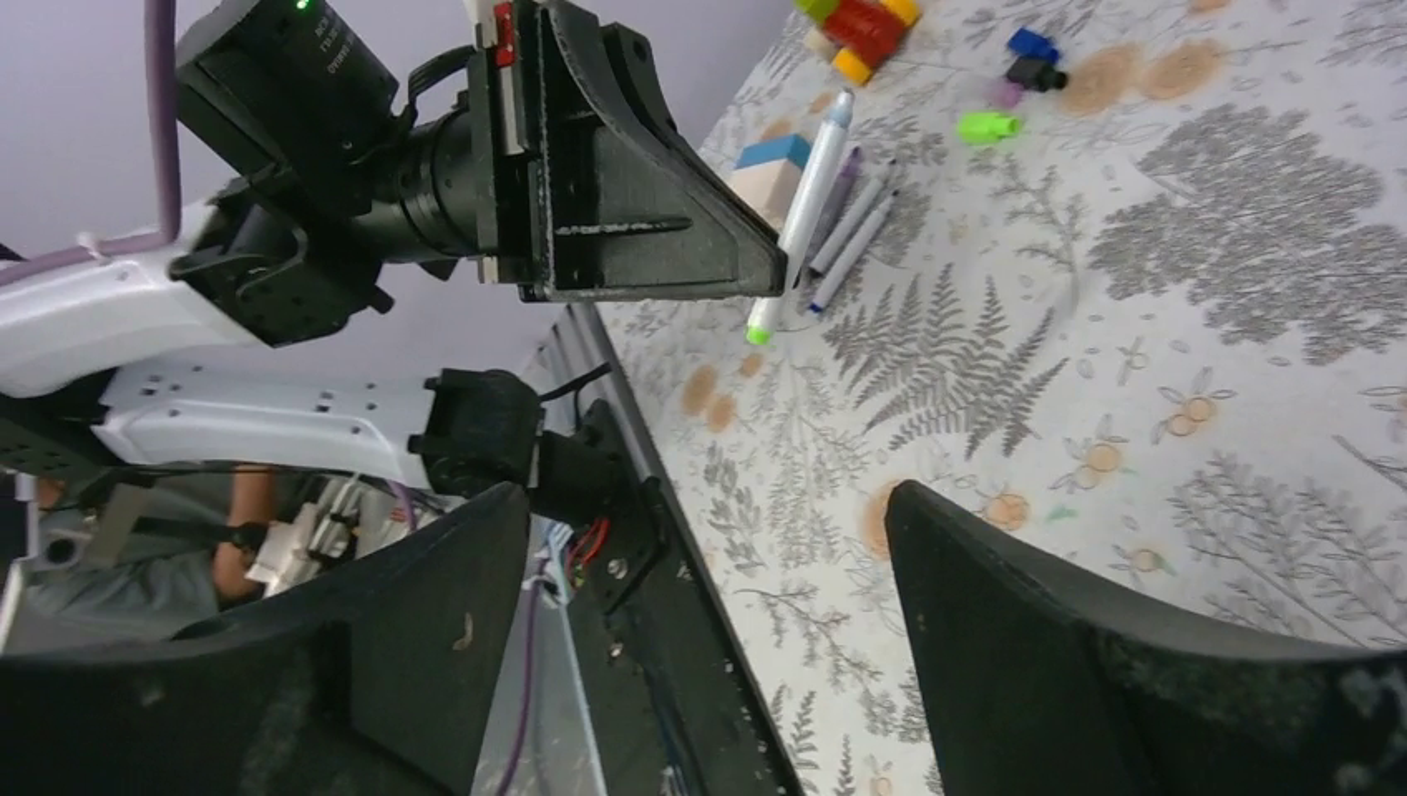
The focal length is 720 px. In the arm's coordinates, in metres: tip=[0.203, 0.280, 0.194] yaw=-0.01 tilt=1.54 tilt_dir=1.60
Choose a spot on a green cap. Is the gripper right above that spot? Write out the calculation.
Green cap: at (988, 125)
Spot straight below the gripper: (1122, 668)
Gap right in the image ~ 0.032 m (measured parallel to the ground, though from here the point appears left of the landing spot)
Gap up in the image ~ 0.274 m
Image right, in the arm's axes = (cos(yaw), sin(yaw)) = (cos(-0.01), sin(-0.01)) = (1.000, -0.010)
Image up, in the arm's axes = (-sin(yaw), cos(yaw)) = (0.010, 1.000)
Move = gap right * image right + gap up * image up = 0.032 * (1.000, -0.010) + 0.274 * (0.010, 1.000) = (0.035, 0.274) m
Target = tip + move = (0.203, 0.280) + (0.035, 0.274) = (0.238, 0.554) m
Distance to move = sqrt(0.035**2 + 0.274**2) = 0.276 m
Lined up (within 0.02 m)? 0.276 >= 0.02, so no
